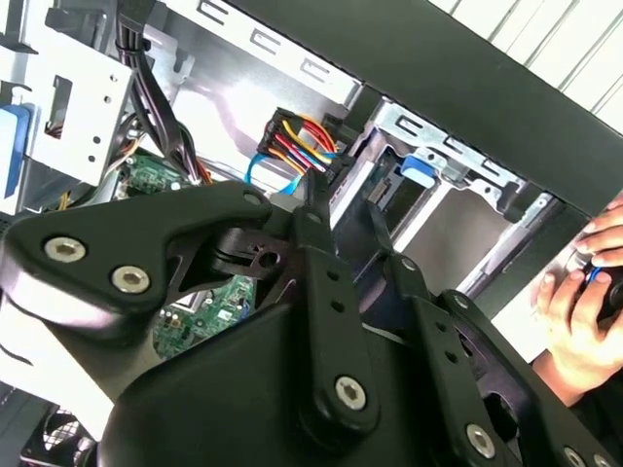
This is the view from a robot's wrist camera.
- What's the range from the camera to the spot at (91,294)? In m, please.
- Approx. 0.062 m
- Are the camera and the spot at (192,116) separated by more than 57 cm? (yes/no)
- No
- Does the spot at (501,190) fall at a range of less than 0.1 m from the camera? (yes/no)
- No
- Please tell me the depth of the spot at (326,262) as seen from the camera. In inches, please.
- Approx. 3.8 in
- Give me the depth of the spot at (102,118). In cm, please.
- Approx. 17.0 cm
